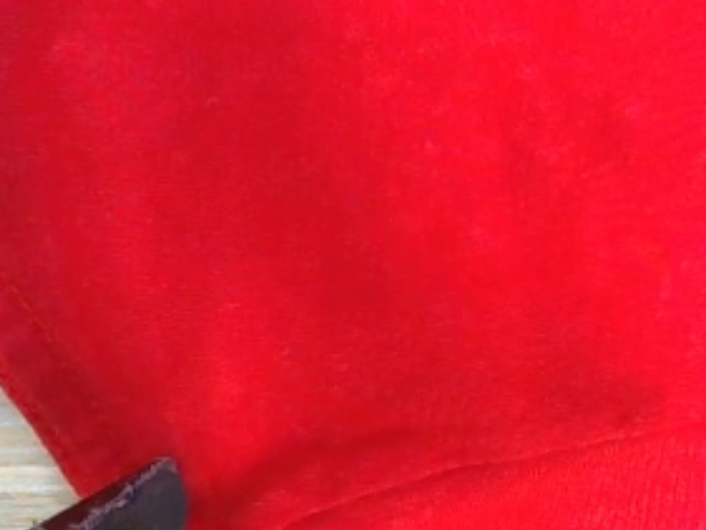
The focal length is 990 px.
Prompt: What's the depth to point column 177, row 378 in meters?
Response: 0.152

Prompt: Work out how far point column 450, row 189 is from point column 177, row 378. (Unit: meters)
Response: 0.050

Prompt: Calculate the distance from point column 418, row 463 to point column 611, row 367. (Unit: meters)
Response: 0.036

Prompt: Would point column 611, row 367 be more than 0.11 metres from the camera in this shot?
Response: yes

Prompt: What depth would a depth sensor at the camera report for point column 528, row 33 in meters?
Response: 0.147

Prompt: What's the length of the vector from point column 440, row 511 to point column 493, row 506 in meters?
Response: 0.009

Prompt: Find the distance between point column 440, row 511 and the camera. (Unit: meters)
Response: 0.165

Prompt: Depth to point column 418, row 463, please. (Unit: meters)
Response: 0.162

